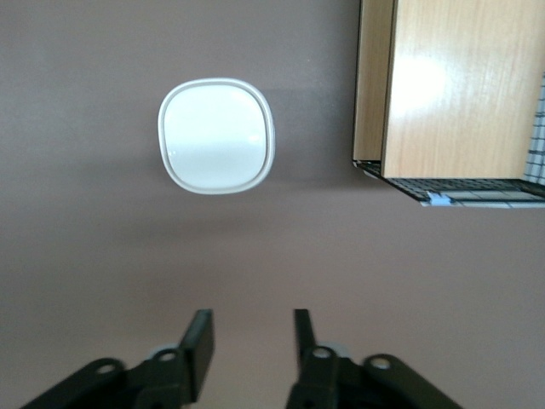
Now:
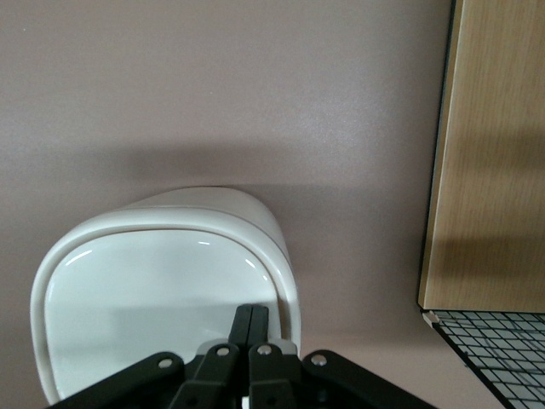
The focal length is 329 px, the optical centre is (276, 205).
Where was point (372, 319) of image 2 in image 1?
[326, 170]
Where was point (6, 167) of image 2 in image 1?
[112, 83]
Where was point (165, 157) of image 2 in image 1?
[202, 73]
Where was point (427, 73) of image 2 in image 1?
[348, 17]
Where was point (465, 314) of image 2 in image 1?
[378, 161]
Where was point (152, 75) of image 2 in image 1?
[193, 25]
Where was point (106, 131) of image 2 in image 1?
[168, 59]
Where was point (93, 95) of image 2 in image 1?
[160, 38]
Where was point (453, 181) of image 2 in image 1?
[364, 79]
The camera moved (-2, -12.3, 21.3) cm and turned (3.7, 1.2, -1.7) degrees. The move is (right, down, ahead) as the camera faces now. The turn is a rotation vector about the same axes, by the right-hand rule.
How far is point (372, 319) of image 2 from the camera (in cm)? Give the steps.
In image 1: (326, 170)
Lens distortion: small
Corrected for the turn = (326, 170) rotated by (-3.7, -1.2, 1.7) degrees = (319, 193)
Parallax in y = 193 - 319 = -126 px
Pixels from centre = 193 - 205 = -12 px
Depth = (focal length * move down - pixels from centre * move ahead) / parallax = (329 * (-12.3) - (-12) * 21.3) / (-126) = (-4046.7 - (-255.6)) / (-126) = -3791.1 / (-126) = 30.1 cm
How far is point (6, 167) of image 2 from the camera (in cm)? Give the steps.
In image 1: (112, 83)
Lens distortion: small
Corrected for the turn = (112, 83) rotated by (-3.7, -1.2, 1.7) degrees = (110, 101)
Parallax in x = 110 - 6 = 104 px
Pixels from centre = 110 - 276 = -166 px
Depth = (focal length * move right - pixels from centre * move ahead) / parallax = (329 * (-2) - (-166) * 21.3) / 104 = (-658 - (-3535.8)) / 104 = 2877.8 / 104 = 27.7 cm
